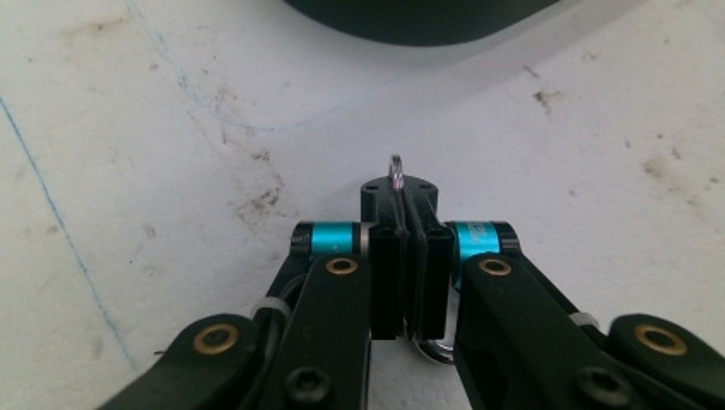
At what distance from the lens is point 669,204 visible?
0.139 m

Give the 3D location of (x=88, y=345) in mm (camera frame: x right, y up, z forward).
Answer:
(-73, -38, 98)

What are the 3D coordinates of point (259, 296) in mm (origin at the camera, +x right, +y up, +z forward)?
(-30, -27, 108)

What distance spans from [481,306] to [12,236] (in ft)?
0.427

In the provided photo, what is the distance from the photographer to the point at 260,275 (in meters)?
0.111

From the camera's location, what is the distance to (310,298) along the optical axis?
0.065 m

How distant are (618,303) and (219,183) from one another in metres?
0.136

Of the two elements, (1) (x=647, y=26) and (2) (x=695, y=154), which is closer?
(2) (x=695, y=154)

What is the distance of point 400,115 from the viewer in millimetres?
142

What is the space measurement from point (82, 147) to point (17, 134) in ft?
0.070

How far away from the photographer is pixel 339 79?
0.146 meters

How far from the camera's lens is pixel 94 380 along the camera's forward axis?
95 mm

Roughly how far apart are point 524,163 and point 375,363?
0.090 meters

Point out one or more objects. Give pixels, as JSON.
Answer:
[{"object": "thin silver metal ring", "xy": [395, 163]}]

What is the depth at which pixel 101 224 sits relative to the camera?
0.112 metres

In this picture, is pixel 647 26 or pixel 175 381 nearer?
pixel 175 381

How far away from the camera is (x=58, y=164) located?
118 millimetres

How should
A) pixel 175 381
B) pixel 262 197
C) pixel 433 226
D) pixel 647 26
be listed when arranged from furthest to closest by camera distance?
1. pixel 647 26
2. pixel 262 197
3. pixel 433 226
4. pixel 175 381
